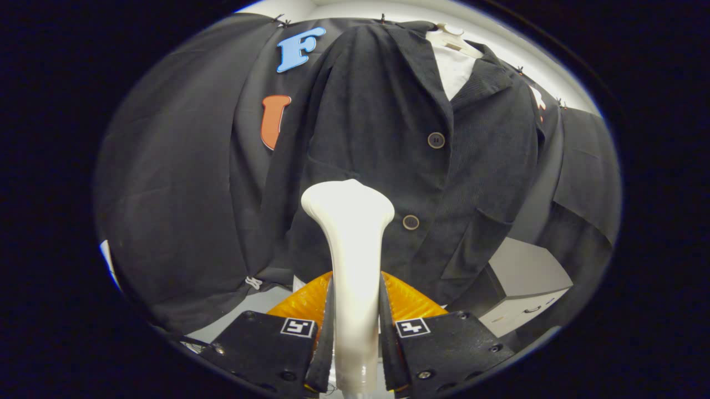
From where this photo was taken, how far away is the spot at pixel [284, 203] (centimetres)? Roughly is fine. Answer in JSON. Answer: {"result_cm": 27}
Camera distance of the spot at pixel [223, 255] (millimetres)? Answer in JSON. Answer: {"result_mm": 804}
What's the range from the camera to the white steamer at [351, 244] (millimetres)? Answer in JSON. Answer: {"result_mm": 129}
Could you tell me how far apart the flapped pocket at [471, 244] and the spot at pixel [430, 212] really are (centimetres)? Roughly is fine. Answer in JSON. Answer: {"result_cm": 10}
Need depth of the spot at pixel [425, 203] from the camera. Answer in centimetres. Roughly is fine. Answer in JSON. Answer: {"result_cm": 22}
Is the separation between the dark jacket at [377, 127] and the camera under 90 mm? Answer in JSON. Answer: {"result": false}
